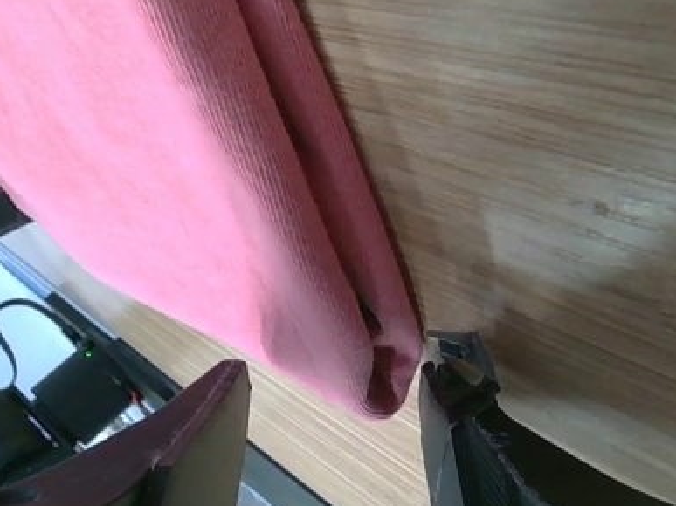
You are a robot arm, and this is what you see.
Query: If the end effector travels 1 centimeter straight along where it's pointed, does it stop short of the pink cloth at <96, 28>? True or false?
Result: true
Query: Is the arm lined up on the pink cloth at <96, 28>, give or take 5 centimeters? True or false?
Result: false
